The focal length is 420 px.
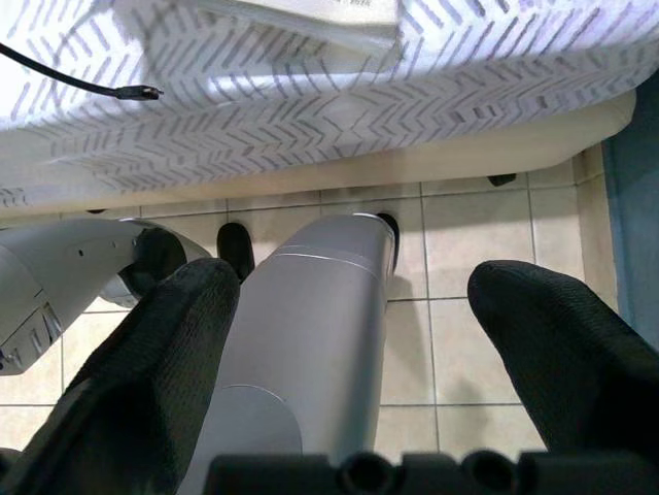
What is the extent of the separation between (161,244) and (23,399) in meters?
0.664

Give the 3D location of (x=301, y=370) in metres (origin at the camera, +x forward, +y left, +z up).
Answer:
(0.146, 0.010, -0.044)

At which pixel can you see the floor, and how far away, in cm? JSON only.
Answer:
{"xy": [465, 243], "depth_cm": 71.0}

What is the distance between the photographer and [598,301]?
0.242ft

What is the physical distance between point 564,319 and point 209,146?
0.410 metres

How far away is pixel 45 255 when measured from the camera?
295 millimetres

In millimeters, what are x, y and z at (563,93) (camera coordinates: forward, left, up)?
(389, -218, 140)

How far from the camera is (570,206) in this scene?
69.2cm

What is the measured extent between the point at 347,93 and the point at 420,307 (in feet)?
1.535

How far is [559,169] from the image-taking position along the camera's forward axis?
0.696 m

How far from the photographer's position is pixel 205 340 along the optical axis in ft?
0.264

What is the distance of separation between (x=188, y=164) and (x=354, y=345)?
0.369m

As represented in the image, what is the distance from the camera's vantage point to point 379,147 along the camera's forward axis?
0.463 metres

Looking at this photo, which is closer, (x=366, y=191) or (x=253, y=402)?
(x=253, y=402)

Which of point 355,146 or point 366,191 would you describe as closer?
point 355,146

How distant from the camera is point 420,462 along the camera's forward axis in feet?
0.185

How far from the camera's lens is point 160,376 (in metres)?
0.061
